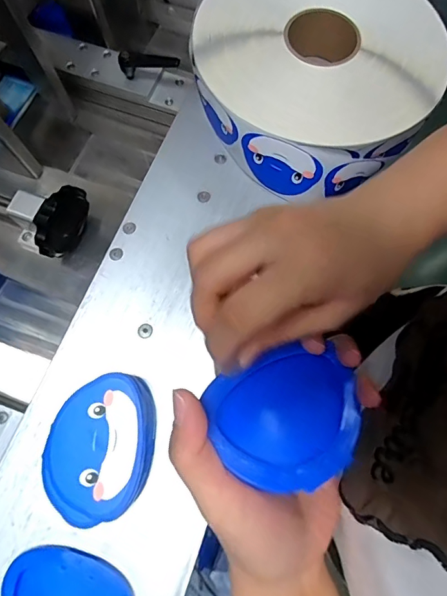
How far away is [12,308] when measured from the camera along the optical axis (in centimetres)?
47.1

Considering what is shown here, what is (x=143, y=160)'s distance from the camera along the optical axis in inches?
19.90

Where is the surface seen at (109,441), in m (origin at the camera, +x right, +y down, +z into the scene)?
(-0.084, 0.102, 0.349)

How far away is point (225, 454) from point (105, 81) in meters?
0.449

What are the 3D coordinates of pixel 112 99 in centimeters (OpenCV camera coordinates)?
(-13.9, -25.0, 50.9)

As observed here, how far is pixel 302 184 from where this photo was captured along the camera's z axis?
1.363 ft

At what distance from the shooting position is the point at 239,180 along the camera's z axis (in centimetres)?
44.8

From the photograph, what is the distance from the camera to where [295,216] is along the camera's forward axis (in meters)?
0.204

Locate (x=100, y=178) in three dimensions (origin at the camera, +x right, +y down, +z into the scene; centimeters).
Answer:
(-14.8, -14.8, 50.8)

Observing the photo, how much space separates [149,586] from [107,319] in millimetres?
212

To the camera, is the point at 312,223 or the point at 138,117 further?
the point at 138,117

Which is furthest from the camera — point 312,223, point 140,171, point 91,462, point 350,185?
point 140,171

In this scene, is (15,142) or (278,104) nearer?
(278,104)

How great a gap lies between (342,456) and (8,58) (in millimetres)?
567

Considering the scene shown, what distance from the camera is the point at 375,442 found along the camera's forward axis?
25.1cm

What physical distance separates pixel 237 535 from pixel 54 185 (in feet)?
1.449

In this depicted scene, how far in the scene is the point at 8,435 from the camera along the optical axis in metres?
0.407

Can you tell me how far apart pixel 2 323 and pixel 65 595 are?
0.245 metres

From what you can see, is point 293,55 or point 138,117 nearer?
point 293,55

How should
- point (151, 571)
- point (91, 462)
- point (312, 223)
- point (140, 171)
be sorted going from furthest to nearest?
1. point (140, 171)
2. point (151, 571)
3. point (91, 462)
4. point (312, 223)

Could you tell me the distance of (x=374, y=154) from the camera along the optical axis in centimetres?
40.5

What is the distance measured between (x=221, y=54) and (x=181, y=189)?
14.4 cm

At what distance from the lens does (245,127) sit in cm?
39.5
